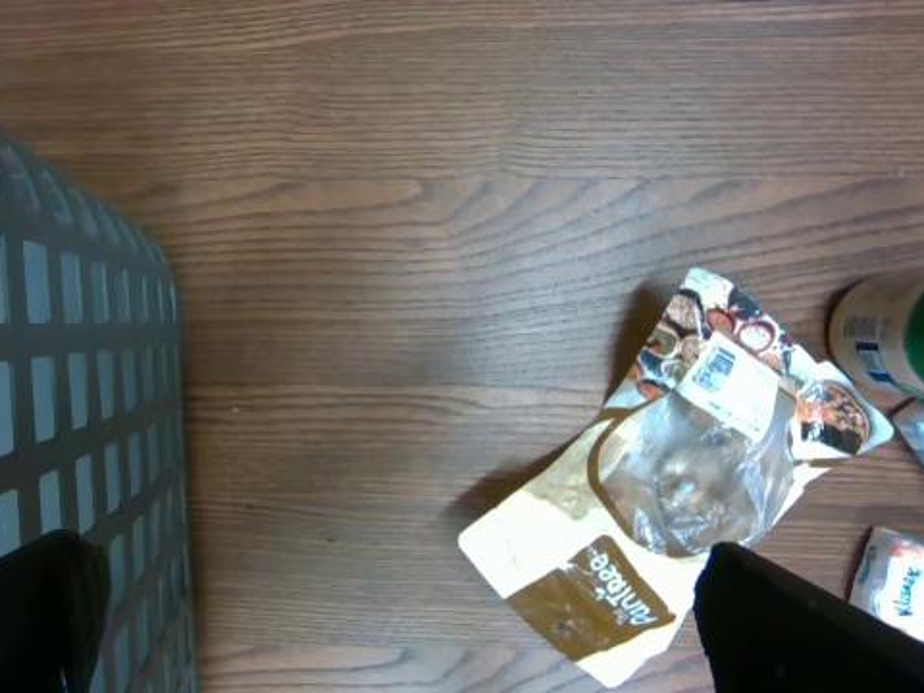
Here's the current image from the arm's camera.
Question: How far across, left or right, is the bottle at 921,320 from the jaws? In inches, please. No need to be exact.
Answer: The sideways correction needed to align the end effector with the bottle at 921,320 is 10 in to the right.

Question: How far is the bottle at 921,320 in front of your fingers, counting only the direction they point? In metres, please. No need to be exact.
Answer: Looking down the gripper's axis, the fingertips are behind the bottle at 921,320 by 0.20 m.

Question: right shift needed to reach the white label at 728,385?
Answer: yes

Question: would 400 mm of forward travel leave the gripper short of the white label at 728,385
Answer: no

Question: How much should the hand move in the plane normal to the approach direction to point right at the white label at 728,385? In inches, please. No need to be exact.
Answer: The alignment correction needed for the white label at 728,385 in the gripper's frame is 7 in to the right and 3 in down.

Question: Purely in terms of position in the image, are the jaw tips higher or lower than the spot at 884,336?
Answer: In the image, the jaw tips appear lower than the spot at 884,336.

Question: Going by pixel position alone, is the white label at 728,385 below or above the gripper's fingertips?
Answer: In the photo, the white label at 728,385 is above the gripper's fingertips.

